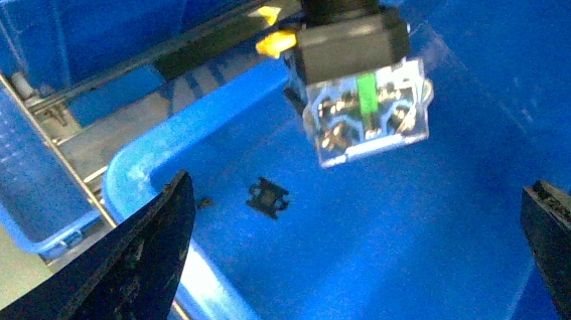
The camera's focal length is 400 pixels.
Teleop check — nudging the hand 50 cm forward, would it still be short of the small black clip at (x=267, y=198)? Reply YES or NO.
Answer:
NO
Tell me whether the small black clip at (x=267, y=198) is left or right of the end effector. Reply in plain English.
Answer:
To bring the tool in line with the small black clip at (x=267, y=198), nudge it left.
